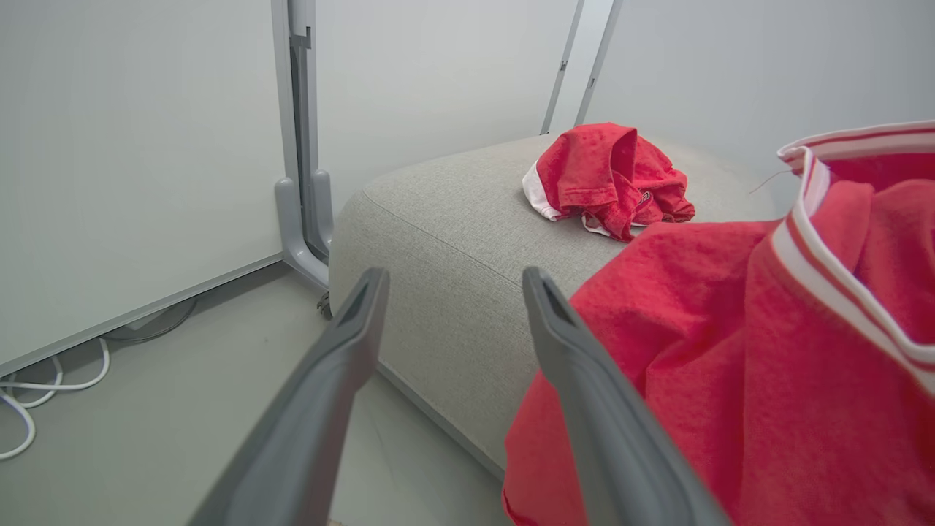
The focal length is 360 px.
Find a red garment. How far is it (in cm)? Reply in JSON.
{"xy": [602, 176], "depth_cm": 37.5}
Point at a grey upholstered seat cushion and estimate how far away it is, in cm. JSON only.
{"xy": [443, 223], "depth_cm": 42.1}
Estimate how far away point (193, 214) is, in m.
0.582
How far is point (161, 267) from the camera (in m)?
0.575
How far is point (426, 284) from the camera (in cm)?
40.5
